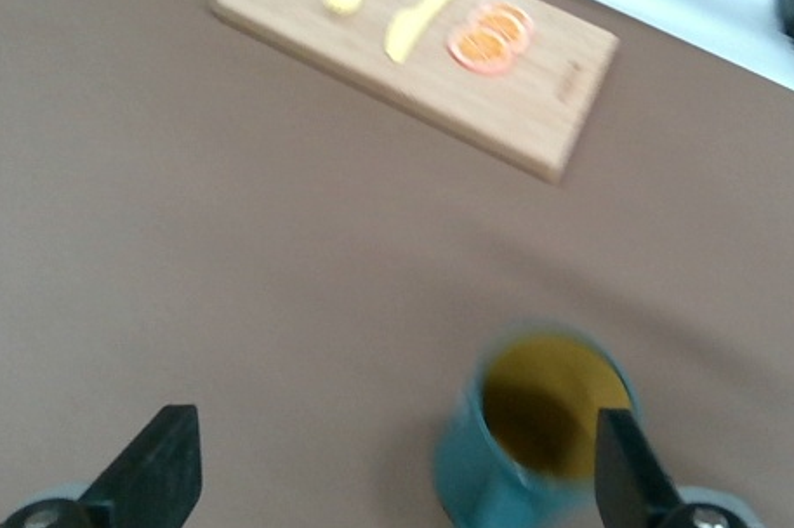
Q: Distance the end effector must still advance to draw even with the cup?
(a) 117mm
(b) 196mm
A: (a)
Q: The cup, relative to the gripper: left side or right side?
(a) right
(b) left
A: (a)
